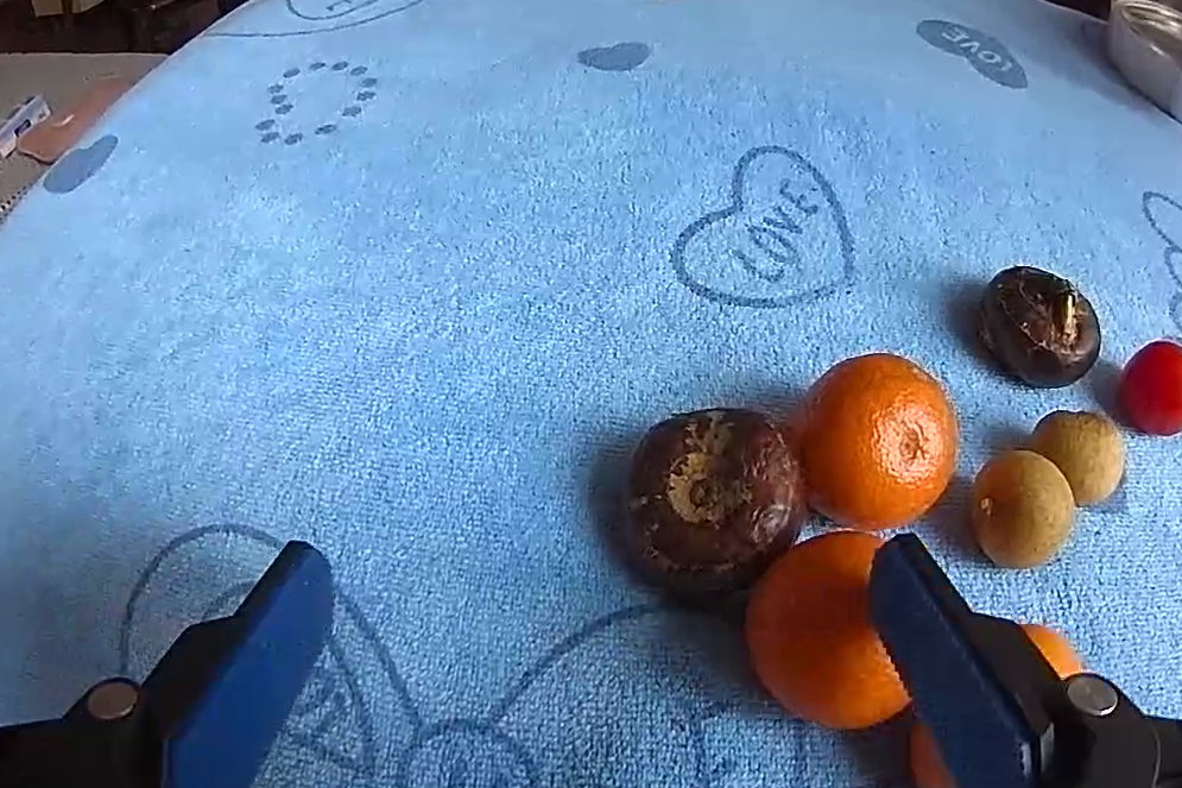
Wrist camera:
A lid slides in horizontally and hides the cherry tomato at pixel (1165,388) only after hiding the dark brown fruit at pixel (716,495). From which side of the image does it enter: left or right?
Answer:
Left.
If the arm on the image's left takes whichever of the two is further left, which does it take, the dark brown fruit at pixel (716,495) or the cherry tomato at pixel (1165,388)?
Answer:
The dark brown fruit.
